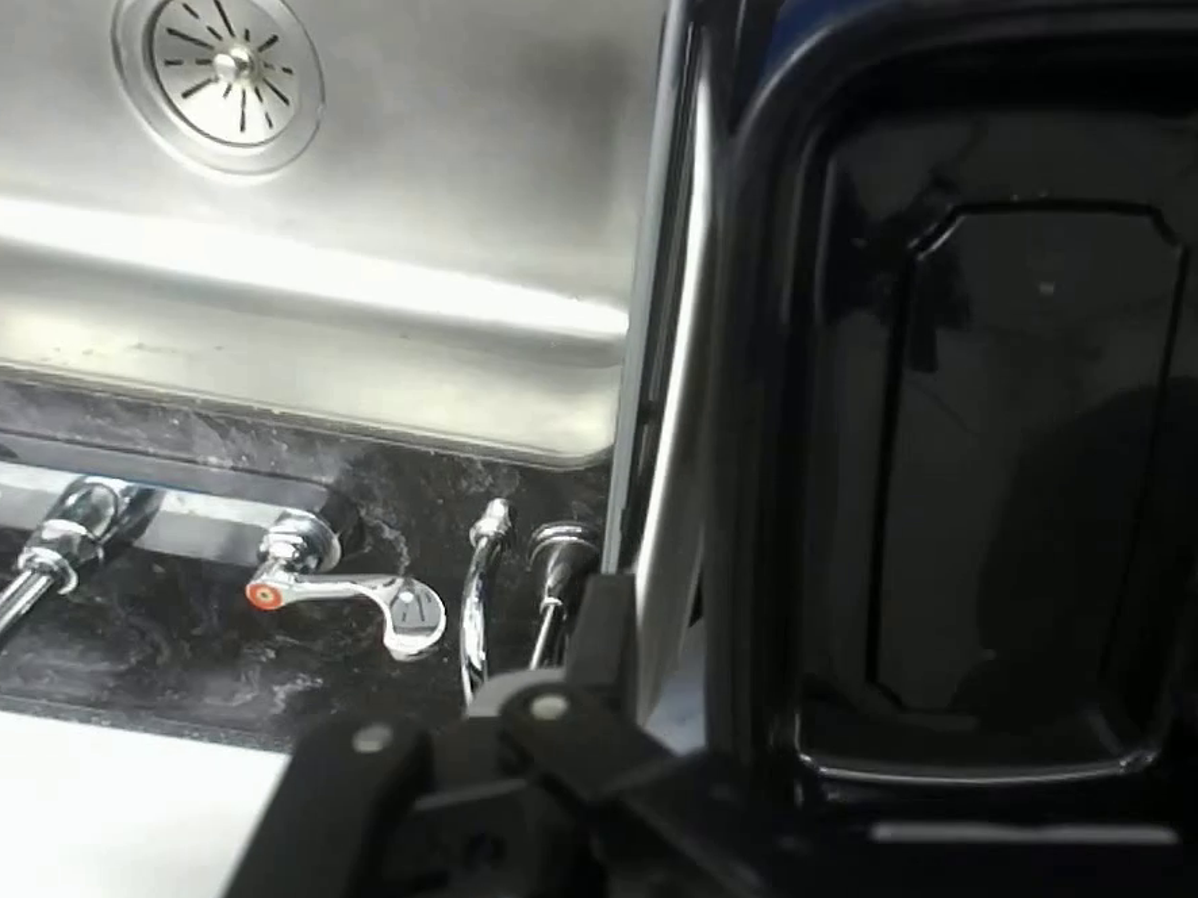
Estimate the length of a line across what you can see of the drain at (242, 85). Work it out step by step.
Real span ≈ 11.2 cm
Opposite edges: (127, 85), (321, 85)
Apparent span = 321 − 127 = 194 px
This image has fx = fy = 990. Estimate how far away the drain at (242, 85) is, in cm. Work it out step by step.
Distance = focal length × real span / apparent span = 990 × 11.2 / 194 = 57.2 cm
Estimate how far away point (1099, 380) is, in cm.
23.2
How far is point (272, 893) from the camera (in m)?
0.085
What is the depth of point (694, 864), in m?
0.084
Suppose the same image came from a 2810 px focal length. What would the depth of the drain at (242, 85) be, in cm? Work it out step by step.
Distance = focal length × real span / apparent span = 2810 × 11.2 / 194 = 162.2 cm
